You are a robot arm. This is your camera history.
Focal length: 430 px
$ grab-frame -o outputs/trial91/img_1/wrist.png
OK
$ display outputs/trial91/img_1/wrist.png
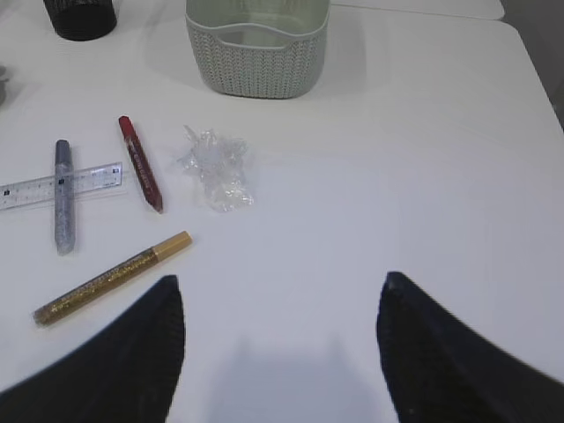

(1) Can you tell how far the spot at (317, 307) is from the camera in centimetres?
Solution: About 35.4 cm
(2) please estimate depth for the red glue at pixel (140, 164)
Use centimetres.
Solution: About 41.9 cm
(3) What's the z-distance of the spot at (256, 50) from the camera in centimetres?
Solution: About 44.1 cm
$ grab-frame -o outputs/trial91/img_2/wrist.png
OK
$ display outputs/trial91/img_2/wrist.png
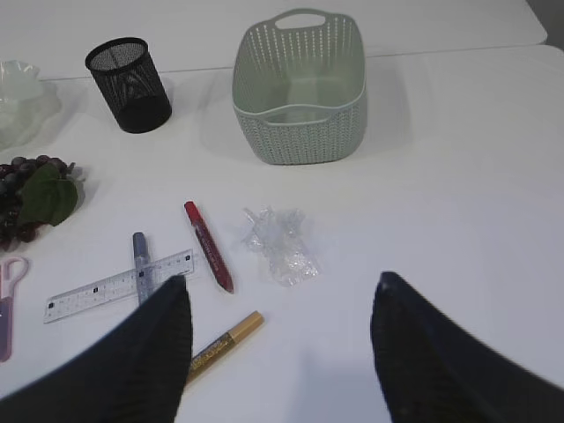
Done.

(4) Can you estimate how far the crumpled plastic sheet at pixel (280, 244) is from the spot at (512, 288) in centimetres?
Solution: About 22.0 cm
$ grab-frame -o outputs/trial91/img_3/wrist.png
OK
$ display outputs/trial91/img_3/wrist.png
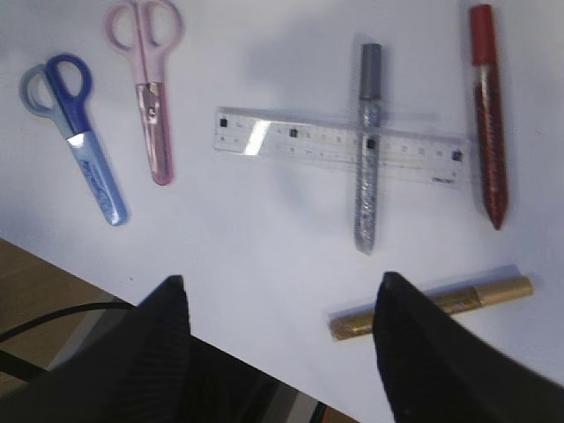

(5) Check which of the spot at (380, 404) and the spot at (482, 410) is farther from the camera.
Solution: The spot at (380, 404)
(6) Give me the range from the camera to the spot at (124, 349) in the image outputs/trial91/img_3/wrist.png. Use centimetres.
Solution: About 8.1 cm
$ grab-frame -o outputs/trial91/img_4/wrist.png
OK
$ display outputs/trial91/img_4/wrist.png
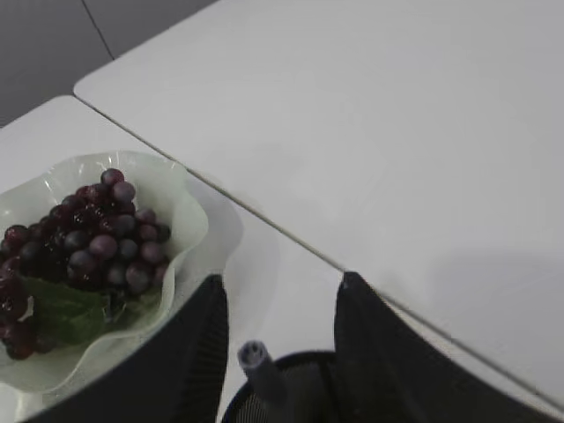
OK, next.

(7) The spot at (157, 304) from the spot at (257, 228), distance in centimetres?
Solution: About 10.3 cm
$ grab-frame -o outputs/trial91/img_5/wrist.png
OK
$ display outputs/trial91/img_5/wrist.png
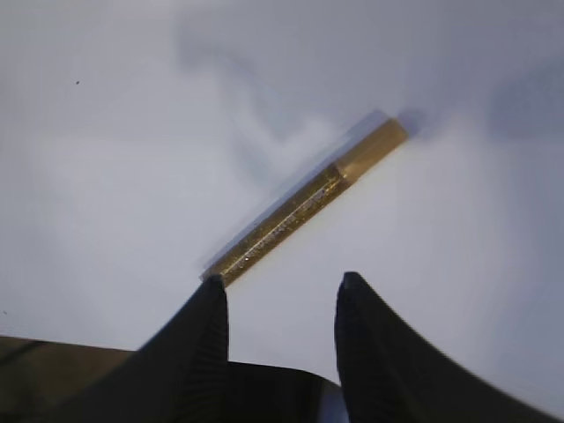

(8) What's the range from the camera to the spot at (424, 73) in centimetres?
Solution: About 18.6 cm
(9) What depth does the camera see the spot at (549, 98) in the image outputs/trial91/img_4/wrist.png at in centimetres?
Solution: About 41.5 cm
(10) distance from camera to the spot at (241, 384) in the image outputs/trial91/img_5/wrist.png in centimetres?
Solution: About 26.3 cm
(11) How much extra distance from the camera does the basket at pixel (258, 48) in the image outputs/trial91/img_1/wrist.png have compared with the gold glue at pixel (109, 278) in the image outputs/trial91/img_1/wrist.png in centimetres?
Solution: About 9.0 cm
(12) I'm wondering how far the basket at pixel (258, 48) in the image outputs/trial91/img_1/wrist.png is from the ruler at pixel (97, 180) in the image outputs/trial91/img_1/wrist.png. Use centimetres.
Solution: About 20.2 cm
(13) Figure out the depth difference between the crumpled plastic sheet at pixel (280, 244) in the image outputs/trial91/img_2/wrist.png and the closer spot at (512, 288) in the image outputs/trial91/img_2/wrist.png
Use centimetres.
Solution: About 6.1 cm
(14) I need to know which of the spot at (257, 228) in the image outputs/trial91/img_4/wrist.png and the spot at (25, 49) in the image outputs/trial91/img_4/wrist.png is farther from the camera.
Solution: The spot at (25, 49) in the image outputs/trial91/img_4/wrist.png
